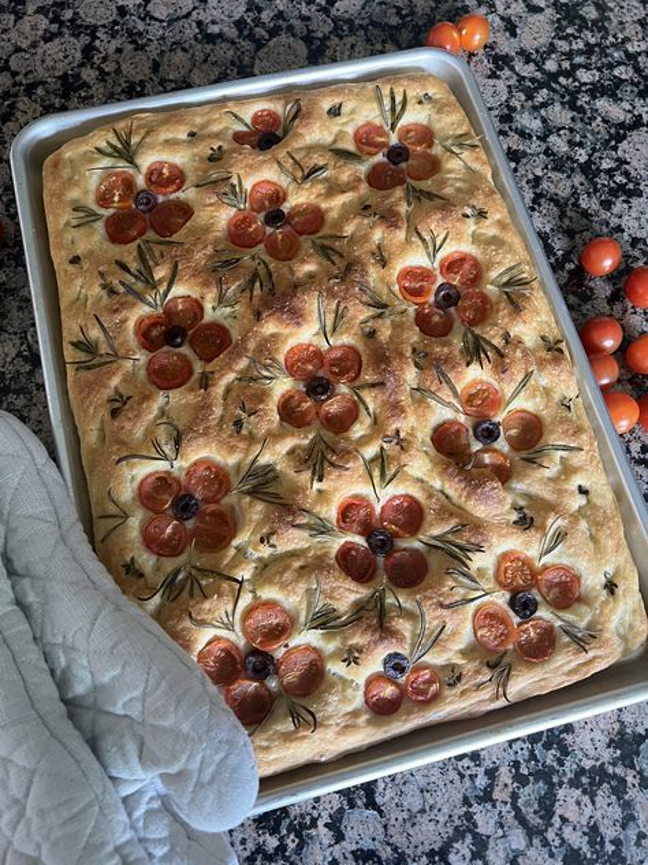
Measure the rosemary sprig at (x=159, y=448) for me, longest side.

45 mm.

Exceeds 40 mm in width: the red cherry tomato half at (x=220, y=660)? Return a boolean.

False

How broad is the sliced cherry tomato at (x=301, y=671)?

29 mm.

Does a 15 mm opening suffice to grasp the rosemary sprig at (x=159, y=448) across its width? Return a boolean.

False

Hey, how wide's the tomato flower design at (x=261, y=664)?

74 mm.

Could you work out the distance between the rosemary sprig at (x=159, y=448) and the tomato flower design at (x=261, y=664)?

151 mm.

